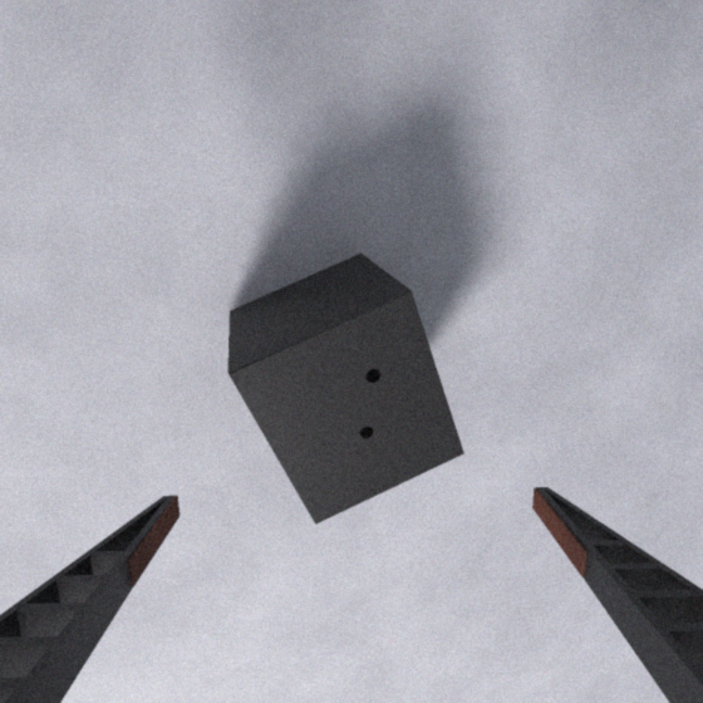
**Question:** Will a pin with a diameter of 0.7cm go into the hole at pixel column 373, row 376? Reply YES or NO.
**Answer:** NO

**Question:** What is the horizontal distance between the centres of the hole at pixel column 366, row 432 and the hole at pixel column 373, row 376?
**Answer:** 2.0cm

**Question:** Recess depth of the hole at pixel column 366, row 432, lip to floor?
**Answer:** 0.4cm

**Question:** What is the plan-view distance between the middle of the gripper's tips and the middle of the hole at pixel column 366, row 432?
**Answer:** 1.1cm

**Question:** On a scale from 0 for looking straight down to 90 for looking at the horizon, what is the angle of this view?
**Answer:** 26 deg

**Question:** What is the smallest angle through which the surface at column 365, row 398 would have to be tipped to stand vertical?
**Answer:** 90 deg

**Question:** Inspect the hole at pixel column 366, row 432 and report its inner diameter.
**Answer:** 0.5cm

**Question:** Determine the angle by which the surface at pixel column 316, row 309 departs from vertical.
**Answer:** 0 deg

